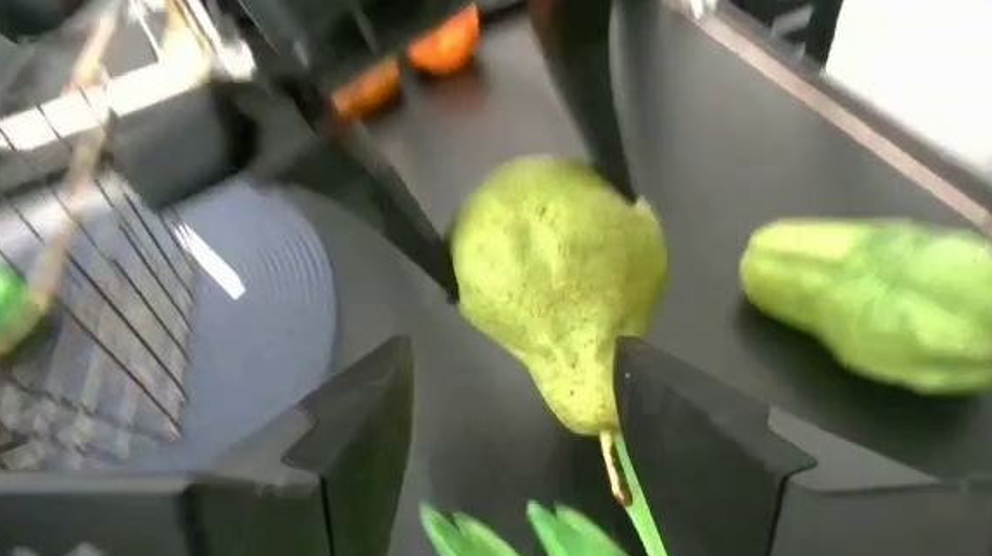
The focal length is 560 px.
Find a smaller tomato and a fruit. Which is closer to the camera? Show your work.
Smaller tomato: at (443, 50), depth: about 47.2 cm
Fruit: at (892, 287), depth: about 20.4 cm
Comparison: 20.4 < 47.2
Answer: fruit
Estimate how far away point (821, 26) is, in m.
0.607
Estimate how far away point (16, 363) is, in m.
0.363
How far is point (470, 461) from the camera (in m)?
0.252
